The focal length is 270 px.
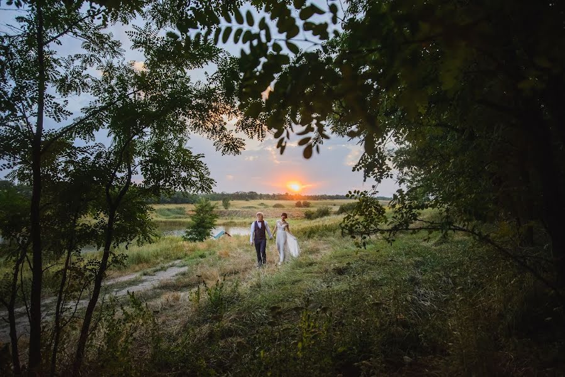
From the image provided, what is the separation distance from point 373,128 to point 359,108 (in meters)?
0.09

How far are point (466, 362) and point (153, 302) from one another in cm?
662

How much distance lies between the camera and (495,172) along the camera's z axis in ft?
8.68

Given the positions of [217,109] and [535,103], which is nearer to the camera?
[535,103]

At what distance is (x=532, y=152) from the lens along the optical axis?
170 centimetres

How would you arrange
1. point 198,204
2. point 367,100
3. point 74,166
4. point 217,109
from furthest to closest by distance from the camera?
point 198,204
point 217,109
point 74,166
point 367,100

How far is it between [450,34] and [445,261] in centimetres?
594

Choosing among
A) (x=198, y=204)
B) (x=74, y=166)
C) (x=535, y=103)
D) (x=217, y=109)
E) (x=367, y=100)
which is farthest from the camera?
(x=198, y=204)

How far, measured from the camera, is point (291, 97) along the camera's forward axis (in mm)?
854

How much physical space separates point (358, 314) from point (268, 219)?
144 feet

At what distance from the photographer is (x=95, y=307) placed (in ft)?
21.6

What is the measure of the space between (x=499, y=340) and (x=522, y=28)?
3.15 metres

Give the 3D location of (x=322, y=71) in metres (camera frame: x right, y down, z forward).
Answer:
(0.13, -0.39, 0.91)

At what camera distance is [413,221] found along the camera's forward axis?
120 inches

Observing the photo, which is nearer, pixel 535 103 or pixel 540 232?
pixel 535 103

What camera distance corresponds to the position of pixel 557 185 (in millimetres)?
1660

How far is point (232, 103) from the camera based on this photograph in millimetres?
3678

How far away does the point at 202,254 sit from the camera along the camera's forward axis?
50.2 feet

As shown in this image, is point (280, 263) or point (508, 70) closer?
point (508, 70)

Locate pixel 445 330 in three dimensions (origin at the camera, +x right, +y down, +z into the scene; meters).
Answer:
(1.85, 1.62, 3.08)

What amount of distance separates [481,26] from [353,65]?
20.5 inches

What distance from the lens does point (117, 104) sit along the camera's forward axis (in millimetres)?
3146

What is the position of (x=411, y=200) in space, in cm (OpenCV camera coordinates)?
(138, 12, 288)
